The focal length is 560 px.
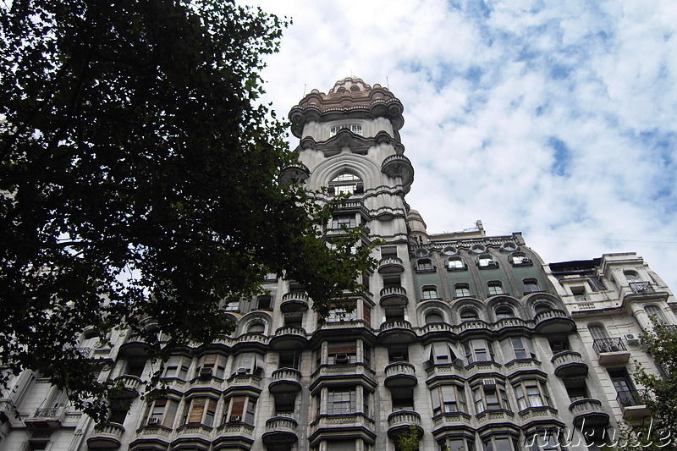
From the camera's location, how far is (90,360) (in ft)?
76.4

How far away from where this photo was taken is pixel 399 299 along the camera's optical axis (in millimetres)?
40188

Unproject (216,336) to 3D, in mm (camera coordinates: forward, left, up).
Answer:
(22328, 4919, -4459)

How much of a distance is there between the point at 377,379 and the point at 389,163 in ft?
81.0

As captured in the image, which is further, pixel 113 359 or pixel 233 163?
pixel 113 359

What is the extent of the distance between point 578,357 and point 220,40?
2730cm

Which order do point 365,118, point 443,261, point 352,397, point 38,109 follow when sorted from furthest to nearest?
point 365,118 > point 443,261 > point 352,397 > point 38,109

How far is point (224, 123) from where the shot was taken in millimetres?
20125

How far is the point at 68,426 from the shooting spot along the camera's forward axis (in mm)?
32969

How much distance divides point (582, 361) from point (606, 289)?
7.95 meters

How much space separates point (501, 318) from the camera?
3841cm

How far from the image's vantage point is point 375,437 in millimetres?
31250

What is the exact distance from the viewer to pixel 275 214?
816 inches

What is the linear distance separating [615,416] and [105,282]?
2719 cm

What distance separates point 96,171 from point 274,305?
23.8 metres

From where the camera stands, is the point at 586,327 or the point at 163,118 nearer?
the point at 163,118

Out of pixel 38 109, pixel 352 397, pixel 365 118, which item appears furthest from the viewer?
pixel 365 118

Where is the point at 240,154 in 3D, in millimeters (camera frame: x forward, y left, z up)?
(20781, 3659, 2661)

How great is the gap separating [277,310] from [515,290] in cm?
1749

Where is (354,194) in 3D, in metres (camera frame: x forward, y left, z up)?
(53.84, -1.52, 3.04)

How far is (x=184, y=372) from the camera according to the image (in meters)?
36.3

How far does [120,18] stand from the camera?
18297 mm

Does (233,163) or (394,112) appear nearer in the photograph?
(233,163)
